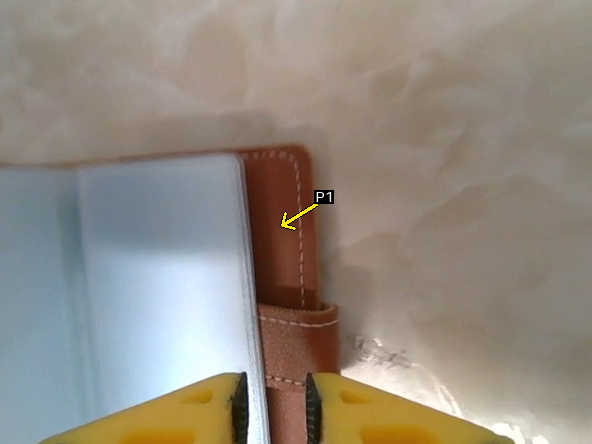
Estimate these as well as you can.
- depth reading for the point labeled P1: 11.8 cm
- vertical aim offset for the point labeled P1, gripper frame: 1.9 cm up
